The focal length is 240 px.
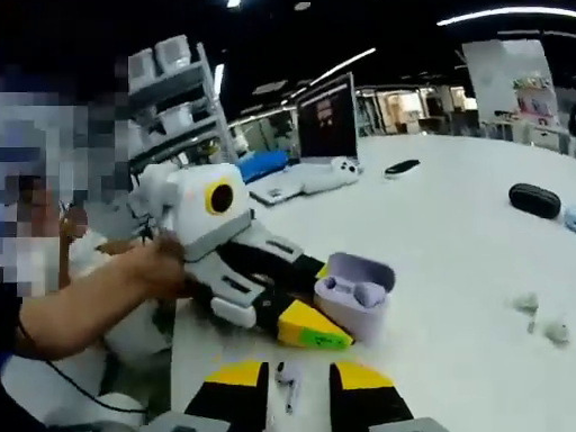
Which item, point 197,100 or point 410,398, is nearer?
point 410,398

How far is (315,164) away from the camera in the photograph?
735 millimetres

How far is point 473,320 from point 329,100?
0.627 meters

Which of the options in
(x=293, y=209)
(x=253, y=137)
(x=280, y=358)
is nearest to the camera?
(x=280, y=358)

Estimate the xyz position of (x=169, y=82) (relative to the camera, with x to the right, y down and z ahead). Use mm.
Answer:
(-1041, -1210, 1665)

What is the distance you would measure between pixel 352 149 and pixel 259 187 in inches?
10.98

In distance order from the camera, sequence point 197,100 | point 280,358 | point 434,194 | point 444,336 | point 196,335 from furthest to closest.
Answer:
point 197,100, point 434,194, point 196,335, point 280,358, point 444,336

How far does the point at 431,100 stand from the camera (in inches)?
171.82

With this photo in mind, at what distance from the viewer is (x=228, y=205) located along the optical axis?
181 millimetres

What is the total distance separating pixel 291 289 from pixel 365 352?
0.080 m

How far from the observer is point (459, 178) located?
36.3 centimetres

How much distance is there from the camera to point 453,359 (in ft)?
0.322

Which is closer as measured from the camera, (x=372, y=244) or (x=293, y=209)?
(x=372, y=244)

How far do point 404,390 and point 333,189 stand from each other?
1.393 feet

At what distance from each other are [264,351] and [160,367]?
55.9 cm

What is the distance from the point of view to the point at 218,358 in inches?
6.36

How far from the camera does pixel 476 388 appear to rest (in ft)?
0.239

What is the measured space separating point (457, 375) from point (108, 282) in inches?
11.76

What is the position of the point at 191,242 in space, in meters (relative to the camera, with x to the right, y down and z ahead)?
(-0.069, 0.017, 0.160)

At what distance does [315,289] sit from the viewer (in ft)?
0.482

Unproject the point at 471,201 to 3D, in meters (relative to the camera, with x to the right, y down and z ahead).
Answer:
(0.265, -0.031, 0.269)

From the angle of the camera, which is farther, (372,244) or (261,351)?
(372,244)

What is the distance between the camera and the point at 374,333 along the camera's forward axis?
132 mm
